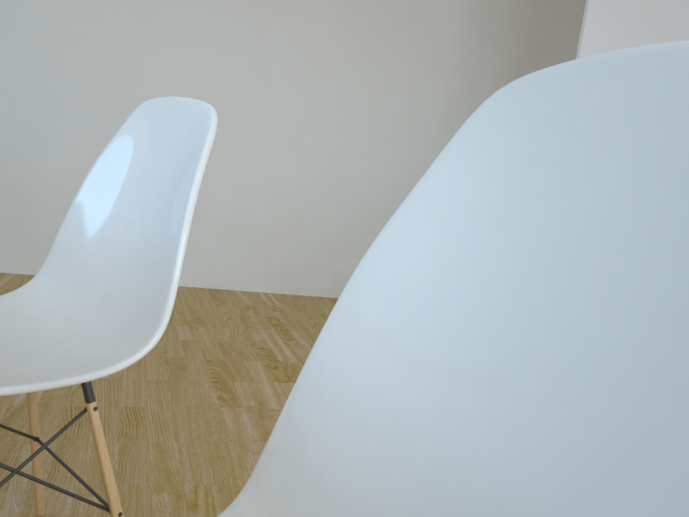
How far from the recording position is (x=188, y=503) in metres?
1.42

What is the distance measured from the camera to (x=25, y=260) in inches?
127

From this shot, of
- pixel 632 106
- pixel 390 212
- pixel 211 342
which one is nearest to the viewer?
pixel 632 106

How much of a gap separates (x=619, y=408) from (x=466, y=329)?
0.42ft

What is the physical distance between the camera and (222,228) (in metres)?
3.53

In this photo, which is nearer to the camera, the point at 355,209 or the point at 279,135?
the point at 279,135

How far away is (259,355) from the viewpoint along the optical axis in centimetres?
252

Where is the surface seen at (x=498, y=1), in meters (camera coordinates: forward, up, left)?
(3.85, 1.70, -1.02)

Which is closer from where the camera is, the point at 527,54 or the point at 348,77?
the point at 348,77

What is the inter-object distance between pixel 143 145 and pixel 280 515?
2.77ft

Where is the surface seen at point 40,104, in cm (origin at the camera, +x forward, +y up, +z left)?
(309, 81, 160)

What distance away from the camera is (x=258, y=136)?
3.50m

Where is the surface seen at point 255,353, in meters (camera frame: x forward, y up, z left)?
(2.54, -0.40, 0.38)

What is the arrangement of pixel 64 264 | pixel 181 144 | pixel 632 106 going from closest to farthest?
1. pixel 632 106
2. pixel 181 144
3. pixel 64 264

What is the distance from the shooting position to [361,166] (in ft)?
12.3

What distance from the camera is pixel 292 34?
345cm

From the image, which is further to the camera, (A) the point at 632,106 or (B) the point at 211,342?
(B) the point at 211,342

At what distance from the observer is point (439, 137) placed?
3891 millimetres

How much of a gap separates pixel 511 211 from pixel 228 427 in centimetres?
162

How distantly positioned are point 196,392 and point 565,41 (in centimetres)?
348

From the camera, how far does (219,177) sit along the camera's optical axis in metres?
3.47

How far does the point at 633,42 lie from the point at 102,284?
2539 mm

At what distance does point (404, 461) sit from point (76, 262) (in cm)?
94
